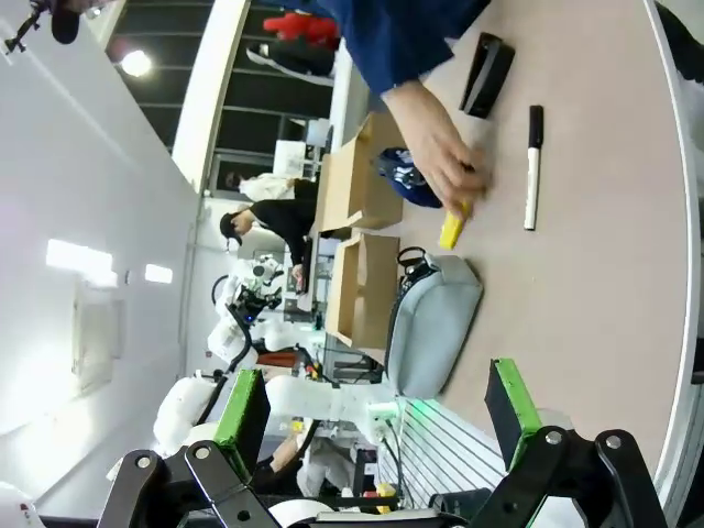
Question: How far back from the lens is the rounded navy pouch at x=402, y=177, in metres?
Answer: It's 0.623 m away.

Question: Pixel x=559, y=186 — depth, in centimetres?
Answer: 34.9 cm.

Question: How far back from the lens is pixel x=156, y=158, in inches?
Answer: Its depth is about 159.1 in.

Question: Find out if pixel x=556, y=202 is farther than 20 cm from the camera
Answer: yes

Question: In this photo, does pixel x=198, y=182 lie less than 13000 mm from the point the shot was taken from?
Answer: yes

